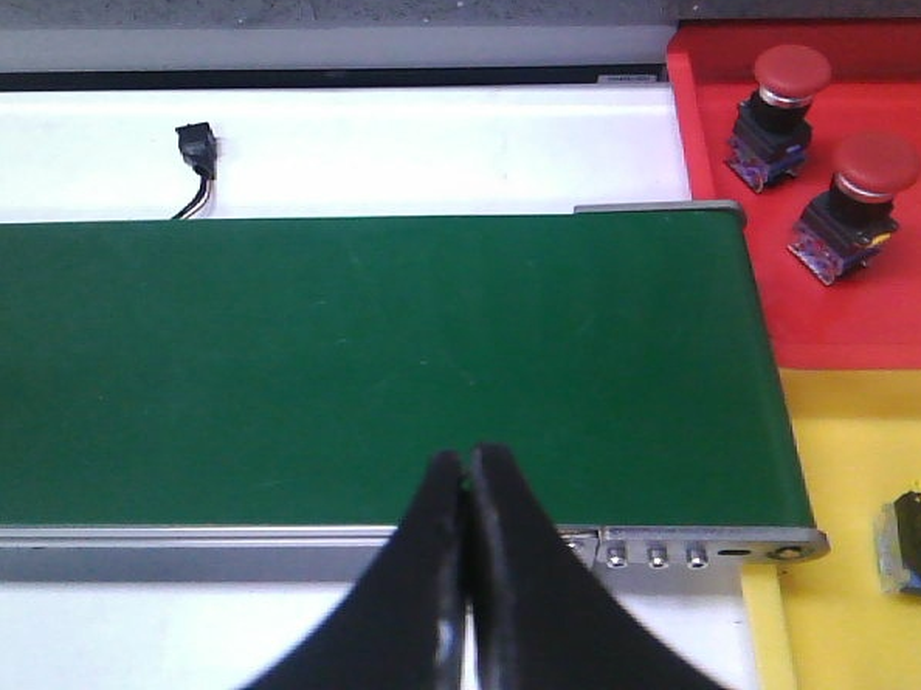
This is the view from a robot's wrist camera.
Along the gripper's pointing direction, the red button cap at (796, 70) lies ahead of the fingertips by 31.0cm.
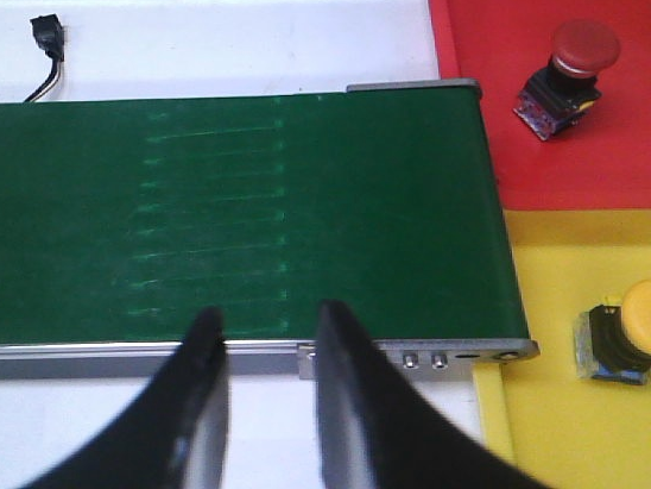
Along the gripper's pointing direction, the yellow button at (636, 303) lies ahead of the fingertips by 14.2cm.
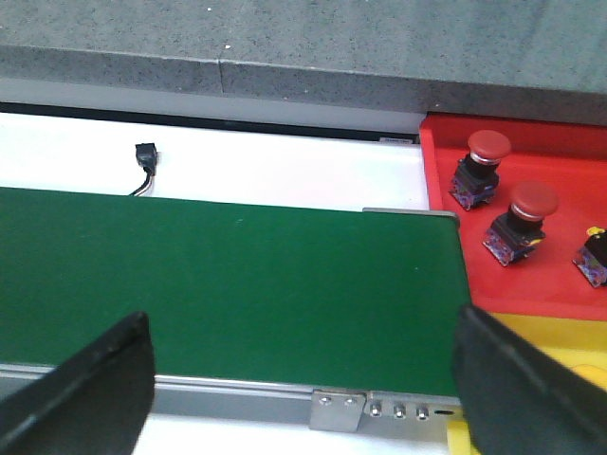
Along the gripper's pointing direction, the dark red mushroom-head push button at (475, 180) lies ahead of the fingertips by 33.6cm.
